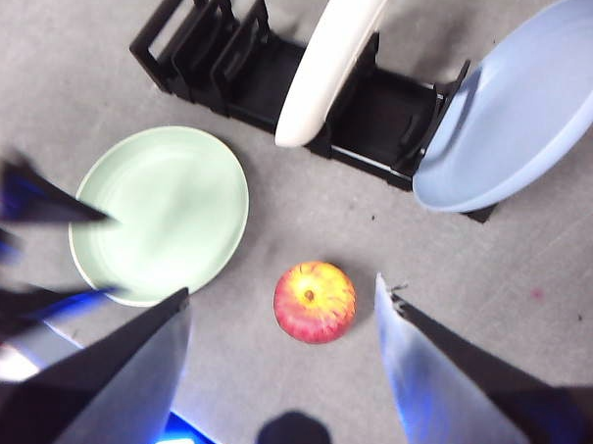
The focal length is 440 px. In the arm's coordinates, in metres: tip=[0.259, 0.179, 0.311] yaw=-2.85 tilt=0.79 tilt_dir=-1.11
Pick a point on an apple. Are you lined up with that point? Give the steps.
Apple: pixel (316, 300)
Spot straight below the gripper: (337, 369)
Gap right in the image ≈ -0.012 m
Gap up in the image ≈ 0.050 m
Image right, in the arm's axes = (cos(yaw), sin(yaw)) = (cos(-2.85), sin(-2.85)) = (-0.958, -0.287)
Image up, in the arm's axes = (-sin(yaw), cos(yaw)) = (0.287, -0.958)
Move = gap right · image right + gap up · image up = -0.012 · (-0.958, -0.287) + 0.050 · (0.287, -0.958) = (0.026, -0.044) m
Target = tip + move = (0.259, 0.179) + (0.026, -0.044) = (0.285, 0.135) m
Length of the move = √(0.026² + (-0.044)²) = 0.051 m
Lined up (within 0.02 m)? 0.051 ≥ 0.02, so no
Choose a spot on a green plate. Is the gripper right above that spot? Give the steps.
Green plate: pixel (163, 211)
Spot straight below the gripper: (337, 369)
Gap right in the image ≈ -0.185 m
Gap up in the image ≈ 0.164 m
Image right, in the arm's axes = (cos(yaw), sin(yaw)) = (cos(-2.85), sin(-2.85)) = (-0.958, -0.287)
Image up, in the arm's axes = (-sin(yaw), cos(yaw)) = (0.287, -0.958)
Move = gap right · image right + gap up · image up = -0.185 · (-0.958, -0.287) + 0.164 · (0.287, -0.958) = (0.224, -0.104) m
Target = tip + move = (0.259, 0.179) + (0.224, -0.104) = (0.483, 0.075) m
Length of the move = √(0.224² + (-0.104)²) = 0.247 m
Lined up (within 0.02 m)? 0.247 ≥ 0.02, so no
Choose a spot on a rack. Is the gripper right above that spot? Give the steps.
Rack: pixel (261, 78)
Spot straight below the gripper: (337, 369)
Gap right in the image ≈ -0.076 m
Gap up in the image ≈ 0.320 m
Image right, in the arm's axes = (cos(yaw), sin(yaw)) = (cos(-2.85), sin(-2.85)) = (-0.958, -0.287)
Image up, in the arm's axes = (-sin(yaw), cos(yaw)) = (0.287, -0.958)
Move = gap right · image right + gap up · image up = -0.076 · (-0.958, -0.287) + 0.320 · (0.287, -0.958) = (0.165, -0.285) m
Target = tip + move = (0.259, 0.179) + (0.165, -0.285) = (0.424, -0.106) m
Length of the move = √(0.165² + (-0.285)²) = 0.329 m
Lined up (within 0.02 m)? 0.329 ≥ 0.02, so no
